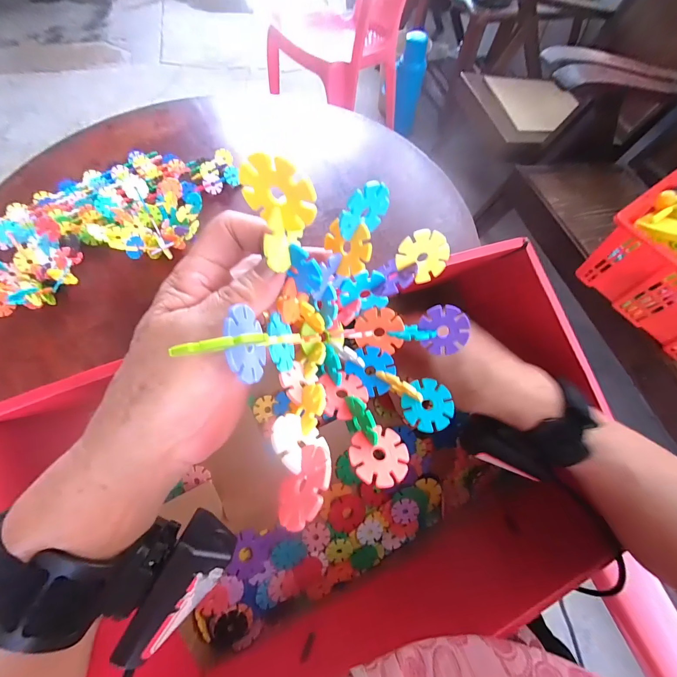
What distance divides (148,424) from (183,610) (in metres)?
0.11

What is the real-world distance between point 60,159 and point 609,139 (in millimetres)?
1282

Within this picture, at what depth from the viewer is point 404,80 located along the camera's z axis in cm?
130.1

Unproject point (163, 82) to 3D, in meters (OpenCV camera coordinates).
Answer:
(-0.834, -1.218, 1.568)

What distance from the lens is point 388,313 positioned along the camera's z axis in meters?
0.21

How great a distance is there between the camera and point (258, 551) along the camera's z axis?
0.35 m

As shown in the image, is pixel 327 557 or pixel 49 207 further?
pixel 49 207

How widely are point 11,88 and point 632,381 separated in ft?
8.29

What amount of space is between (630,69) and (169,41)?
77.27 inches

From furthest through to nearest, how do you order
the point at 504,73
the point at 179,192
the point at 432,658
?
the point at 504,73 > the point at 179,192 > the point at 432,658

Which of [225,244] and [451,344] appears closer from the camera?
[225,244]

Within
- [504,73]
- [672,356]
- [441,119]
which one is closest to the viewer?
[672,356]

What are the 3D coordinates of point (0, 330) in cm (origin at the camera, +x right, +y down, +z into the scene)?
(-46.0, -1.1, 44.7)

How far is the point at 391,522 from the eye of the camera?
0.38 meters

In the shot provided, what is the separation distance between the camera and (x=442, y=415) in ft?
0.66

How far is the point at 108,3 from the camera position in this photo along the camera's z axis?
1763 mm

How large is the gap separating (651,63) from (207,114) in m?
1.19

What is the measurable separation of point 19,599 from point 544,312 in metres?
0.35

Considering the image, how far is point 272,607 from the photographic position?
34.7cm

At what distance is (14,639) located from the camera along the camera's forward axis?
12.6 cm

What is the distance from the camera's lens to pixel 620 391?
78.0 centimetres

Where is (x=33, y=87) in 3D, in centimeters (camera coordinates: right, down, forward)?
(-136.0, -111.9, 146.8)

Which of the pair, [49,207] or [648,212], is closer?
[49,207]
